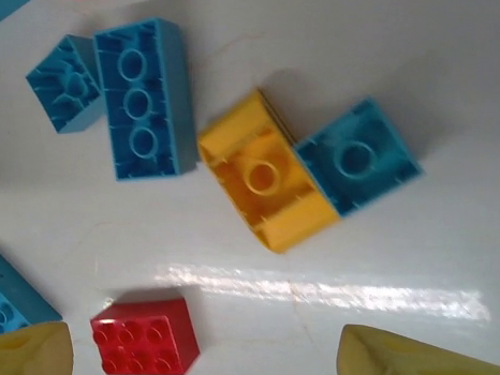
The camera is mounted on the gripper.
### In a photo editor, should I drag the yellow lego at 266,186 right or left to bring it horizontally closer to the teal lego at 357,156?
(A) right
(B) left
(A)

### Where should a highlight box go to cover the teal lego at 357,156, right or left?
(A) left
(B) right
(B)

